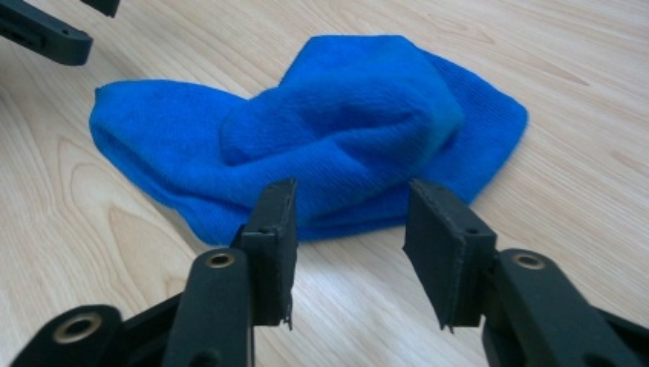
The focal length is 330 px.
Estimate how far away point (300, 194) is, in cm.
15.7
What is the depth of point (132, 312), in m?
0.146
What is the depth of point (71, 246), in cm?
16.5
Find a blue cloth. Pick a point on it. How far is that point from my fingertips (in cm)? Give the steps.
Where the fingertips would meet: pixel (350, 202), depth: about 11.2 cm
Blue cloth: pixel (377, 116), depth: about 15.1 cm
Ahead = object depth - fingertip depth = 15.1 - 11.2 = 3.9 cm
Right of the fingertips: about 1.5 cm
Down from the fingertips: about -3.7 cm
Distance = sqrt(ahead^2 + right^2 + down^2) = sqrt(3.9^2 + 1.5^2 + (-3.7)^2) = 5.6 cm
